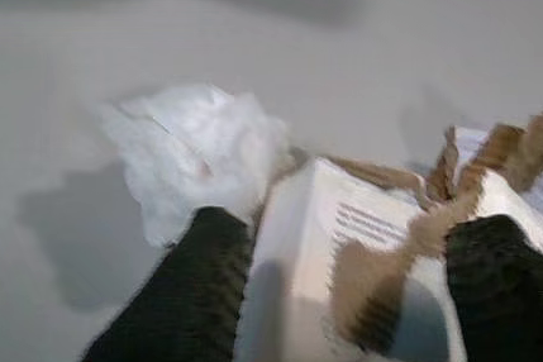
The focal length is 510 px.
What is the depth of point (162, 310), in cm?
7.0
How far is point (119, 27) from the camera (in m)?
0.205
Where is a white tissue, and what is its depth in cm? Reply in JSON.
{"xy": [198, 146], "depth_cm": 14.8}
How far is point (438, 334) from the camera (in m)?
0.115
